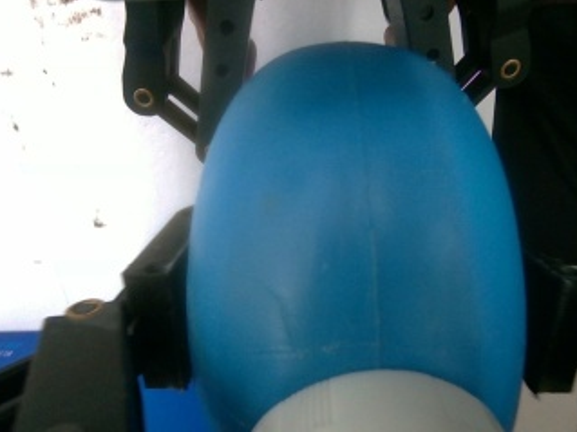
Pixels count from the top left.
Query: What's the distance to the pale ribbed cap @ (x=373, y=405) from the camera position? A rough figure will do.
Result: 54mm.
Query: What's the distance to pixel (x=2, y=163) from the camera position? A rough figure will do.
Result: 259mm.
Query: What's the distance to pixel (x=18, y=15) from the camera position? A rough figure will do.
Result: 227mm.
Query: What's the distance to pixel (x=89, y=259) from the camera position? A rough figure will do.
Result: 280mm.
Query: What's the distance to pixel (x=507, y=264) from the camera position? A rough figure will do.
Result: 65mm.
Query: What's the distance to pixel (x=13, y=58) from the camera position? A rough figure will do.
Result: 235mm.
Query: is pixel (x=136, y=178) nearer to camera compared to pixel (x=236, y=35)
Answer yes or no.
Result: No.
